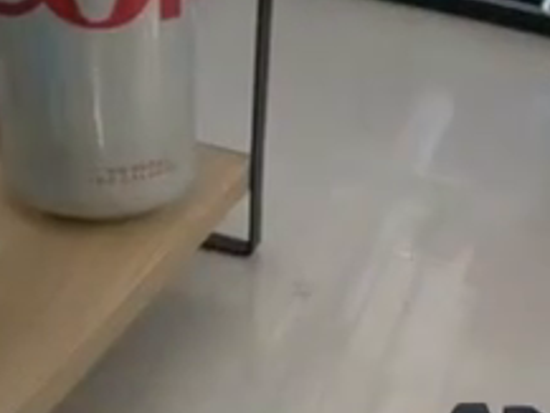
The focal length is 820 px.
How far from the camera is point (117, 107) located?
267 mm

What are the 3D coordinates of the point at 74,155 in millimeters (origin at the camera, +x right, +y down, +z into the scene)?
(-60, -15, 272)

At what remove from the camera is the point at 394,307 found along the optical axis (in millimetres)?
335

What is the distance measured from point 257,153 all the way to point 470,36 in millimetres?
373

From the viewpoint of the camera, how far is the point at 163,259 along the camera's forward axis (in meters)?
0.276

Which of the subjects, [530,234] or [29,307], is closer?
[29,307]

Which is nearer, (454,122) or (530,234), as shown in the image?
(530,234)

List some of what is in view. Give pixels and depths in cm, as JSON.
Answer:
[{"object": "silver Coke can", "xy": [87, 24], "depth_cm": 25.2}]

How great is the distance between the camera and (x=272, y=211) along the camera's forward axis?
0.400 meters

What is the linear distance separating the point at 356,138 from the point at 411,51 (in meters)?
0.171

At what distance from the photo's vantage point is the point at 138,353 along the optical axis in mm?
301

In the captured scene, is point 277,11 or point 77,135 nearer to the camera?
point 77,135

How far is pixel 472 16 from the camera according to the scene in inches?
28.19

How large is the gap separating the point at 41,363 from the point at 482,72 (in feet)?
1.482

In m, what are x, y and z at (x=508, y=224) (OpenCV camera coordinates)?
(0.118, 0.008, 0.405)

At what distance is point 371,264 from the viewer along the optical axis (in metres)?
0.363

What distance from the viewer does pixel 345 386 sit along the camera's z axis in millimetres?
289

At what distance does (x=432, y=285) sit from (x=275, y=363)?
0.294ft
